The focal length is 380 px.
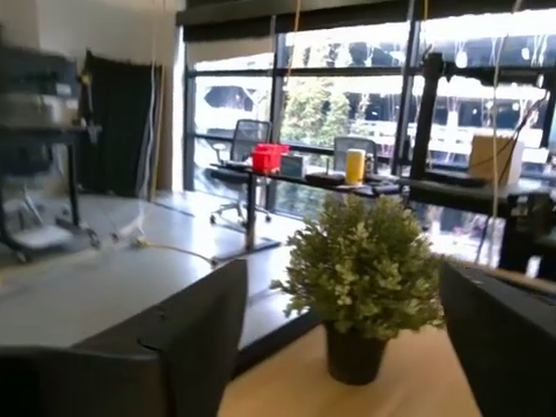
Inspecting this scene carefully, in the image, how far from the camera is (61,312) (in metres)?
1.902

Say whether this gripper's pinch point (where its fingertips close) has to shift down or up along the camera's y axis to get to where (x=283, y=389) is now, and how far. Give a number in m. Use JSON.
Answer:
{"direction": "down", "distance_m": 0.178}

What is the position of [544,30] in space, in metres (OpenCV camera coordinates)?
(1.559, -1.041, 2.049)

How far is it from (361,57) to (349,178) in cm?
142.1

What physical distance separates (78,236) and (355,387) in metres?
2.607

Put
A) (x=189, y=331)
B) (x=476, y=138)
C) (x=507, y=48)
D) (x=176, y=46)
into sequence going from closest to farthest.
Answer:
(x=189, y=331)
(x=476, y=138)
(x=507, y=48)
(x=176, y=46)

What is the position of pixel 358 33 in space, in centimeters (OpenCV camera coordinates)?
(65.4, -141.9, 298.8)

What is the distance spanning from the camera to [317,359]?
461mm

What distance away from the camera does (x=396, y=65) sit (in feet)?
9.416

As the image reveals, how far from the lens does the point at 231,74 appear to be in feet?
12.223

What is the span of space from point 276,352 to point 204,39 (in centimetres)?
388.0

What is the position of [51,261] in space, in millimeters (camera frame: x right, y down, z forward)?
(-1426, 335, 2491)

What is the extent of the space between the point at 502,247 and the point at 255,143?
109.03 inches

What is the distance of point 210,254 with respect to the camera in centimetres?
271.5

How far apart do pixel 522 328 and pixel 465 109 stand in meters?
2.915

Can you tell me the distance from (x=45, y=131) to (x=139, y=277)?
1.073 meters

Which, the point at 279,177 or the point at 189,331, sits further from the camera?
the point at 279,177

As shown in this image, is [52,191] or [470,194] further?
[52,191]

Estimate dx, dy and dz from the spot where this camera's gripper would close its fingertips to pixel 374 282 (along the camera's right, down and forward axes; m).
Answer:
(0.073, 0.051, 0.246)

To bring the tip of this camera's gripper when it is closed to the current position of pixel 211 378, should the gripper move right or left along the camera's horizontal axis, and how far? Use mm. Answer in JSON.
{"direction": "left", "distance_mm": 34}

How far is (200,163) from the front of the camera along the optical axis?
394.1cm

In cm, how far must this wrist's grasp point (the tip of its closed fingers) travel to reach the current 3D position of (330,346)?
34.3

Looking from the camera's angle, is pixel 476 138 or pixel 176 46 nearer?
pixel 476 138

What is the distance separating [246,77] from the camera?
3656 mm

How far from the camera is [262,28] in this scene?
135.52 inches

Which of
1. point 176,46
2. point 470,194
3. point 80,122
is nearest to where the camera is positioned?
point 470,194

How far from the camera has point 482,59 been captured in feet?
7.697
